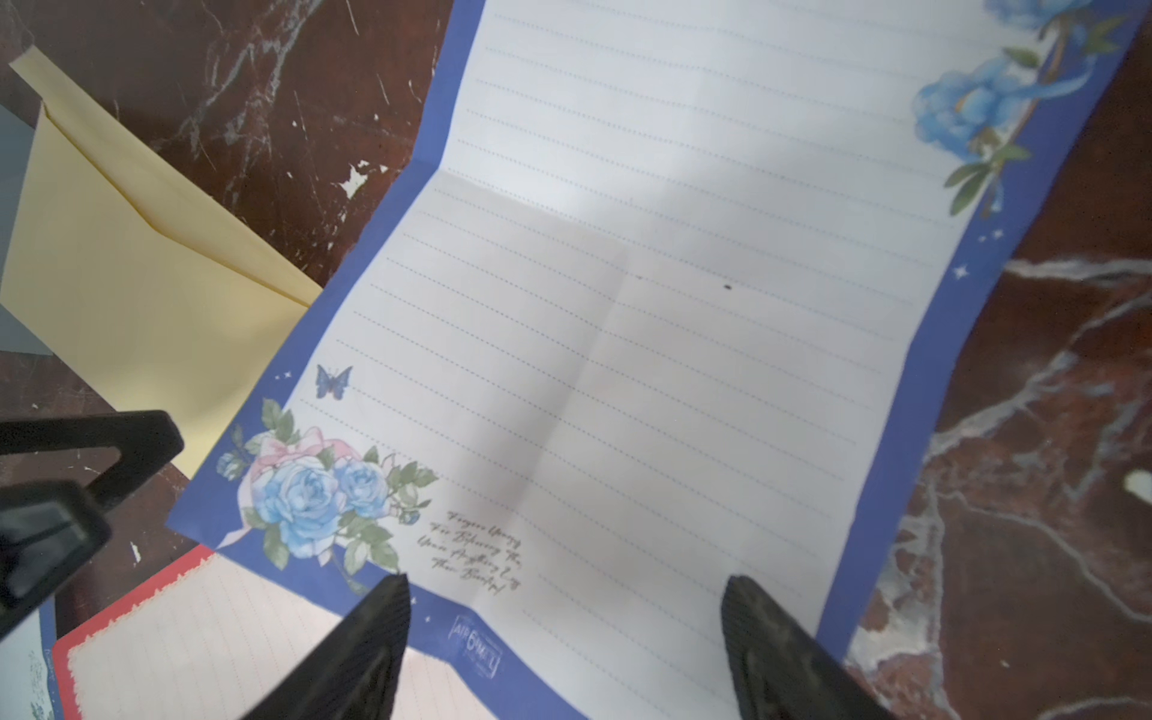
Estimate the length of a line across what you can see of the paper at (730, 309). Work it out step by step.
Real span ~ 17.8 cm
Edges: (421, 137), (932, 422)
Span in pixels = sqrt((932 - 421)**2 + (422 - 137)**2) = 585 px
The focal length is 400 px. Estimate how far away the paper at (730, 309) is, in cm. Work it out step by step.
Depth = focal length * real span / span in pixels = 400 * 17.8 / 585 = 12.2 cm
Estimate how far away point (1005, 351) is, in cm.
10.1
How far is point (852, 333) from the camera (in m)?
0.110
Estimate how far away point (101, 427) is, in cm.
12.9
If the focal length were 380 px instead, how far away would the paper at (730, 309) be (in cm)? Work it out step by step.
Depth = focal length * real span / span in pixels = 380 * 17.8 / 585 = 11.6 cm
